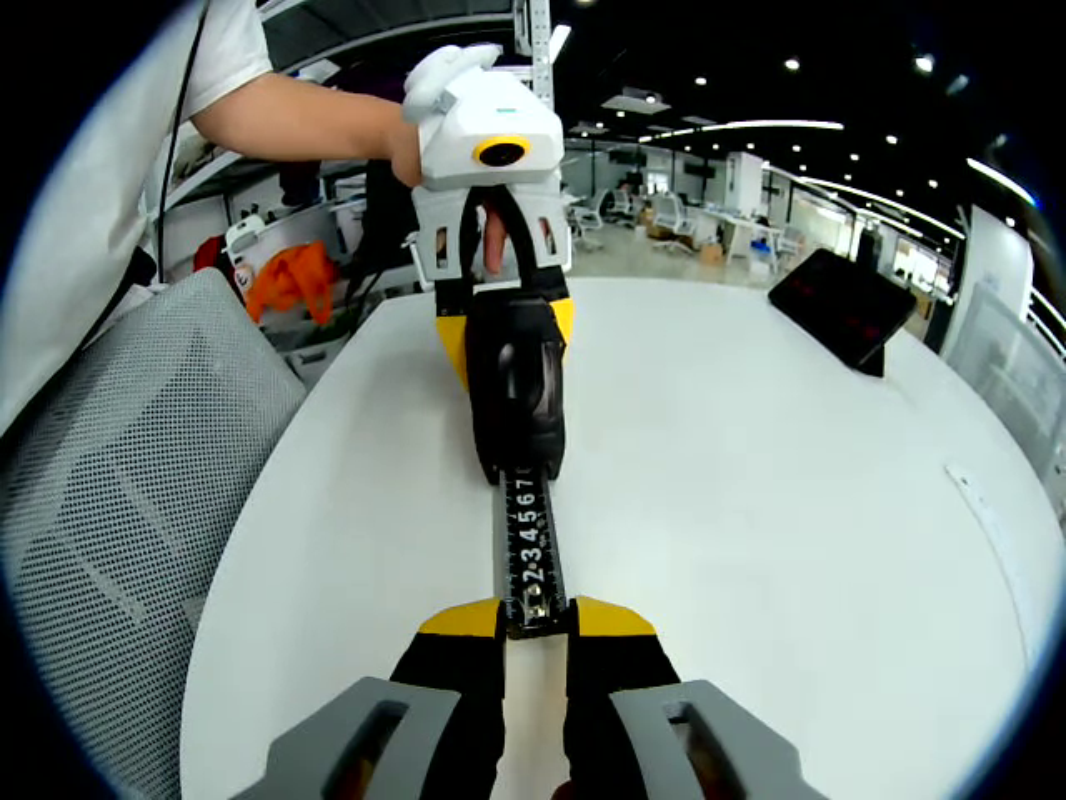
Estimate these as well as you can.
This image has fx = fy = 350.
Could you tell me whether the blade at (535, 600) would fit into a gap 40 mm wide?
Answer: Yes.
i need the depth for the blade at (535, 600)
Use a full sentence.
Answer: Measured from the camera, the blade at (535, 600) is 0.112 m away.
